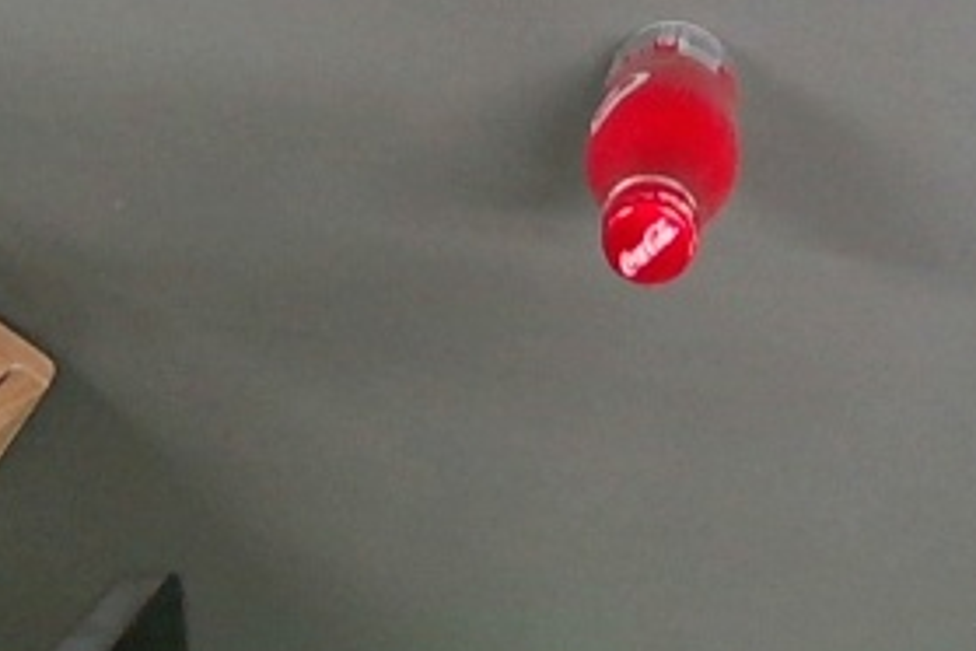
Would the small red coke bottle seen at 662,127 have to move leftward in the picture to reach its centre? Yes.
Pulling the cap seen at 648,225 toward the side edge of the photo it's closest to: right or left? Right.
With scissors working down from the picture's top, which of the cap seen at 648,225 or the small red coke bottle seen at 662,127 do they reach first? The small red coke bottle.
